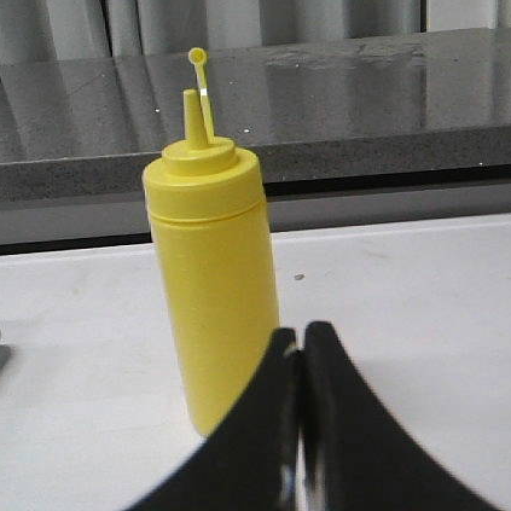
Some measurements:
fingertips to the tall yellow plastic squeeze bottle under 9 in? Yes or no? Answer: Yes.
